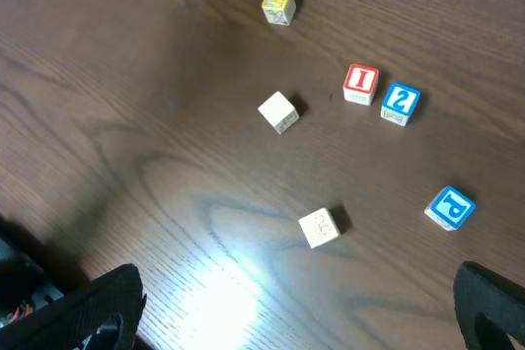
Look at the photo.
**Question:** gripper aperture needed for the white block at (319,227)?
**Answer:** I'd say 3.1cm.

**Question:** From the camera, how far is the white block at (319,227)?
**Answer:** Estimated at 31.2cm.

